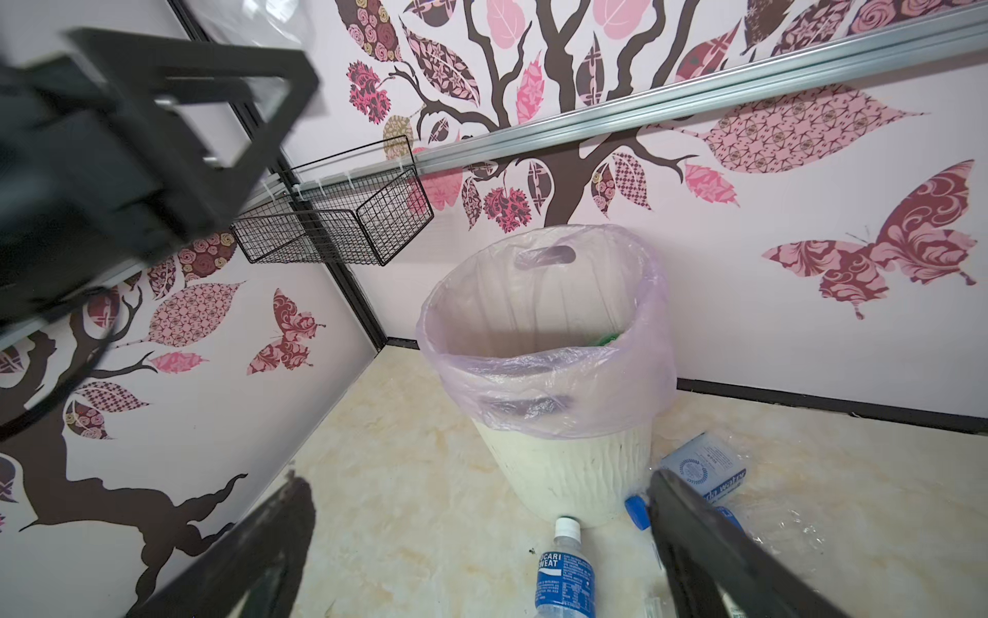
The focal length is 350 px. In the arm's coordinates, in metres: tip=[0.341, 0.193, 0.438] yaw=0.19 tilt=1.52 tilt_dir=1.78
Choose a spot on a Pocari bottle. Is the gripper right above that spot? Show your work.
Pocari bottle: pixel (564, 584)
Spot straight below the gripper: below the image
Gap right in the image ≈ -0.014 m
Gap up in the image ≈ 0.118 m
Image right, in the arm's axes = (cos(yaw), sin(yaw)) = (cos(0.19), sin(0.19)) = (0.982, 0.189)
Image up, in the arm's axes = (-sin(yaw), cos(yaw)) = (-0.189, 0.982)
Move = gap right × image right + gap up × image up = -0.014 × (0.982, 0.189) + 0.118 × (-0.189, 0.982) = (-0.036, 0.113) m
New position = tip + move = (0.341, 0.193) + (-0.036, 0.113) = (0.305, 0.306) m
Distance to move = √((-0.036)² + 0.113²) = 0.119 m
Lined up (within 0.02 m)? 0.119 ≥ 0.02, so no
